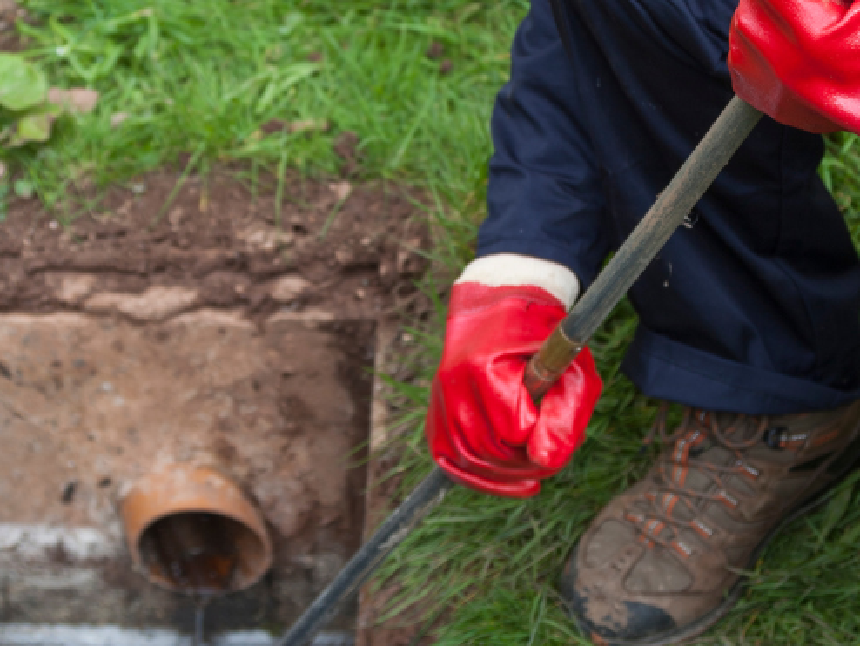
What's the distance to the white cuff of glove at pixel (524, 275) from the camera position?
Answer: I'd estimate 1.15 m.
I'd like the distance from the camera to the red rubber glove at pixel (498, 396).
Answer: That's 1.09 m.
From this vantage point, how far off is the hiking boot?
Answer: It's roughly 1.21 m from the lens.
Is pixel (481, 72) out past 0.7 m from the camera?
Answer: Yep.
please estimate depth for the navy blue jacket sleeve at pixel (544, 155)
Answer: I'd say 1.17 m.
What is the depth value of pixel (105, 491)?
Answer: About 1.68 m.
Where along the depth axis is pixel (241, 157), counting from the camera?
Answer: 1.57 m, roughly.
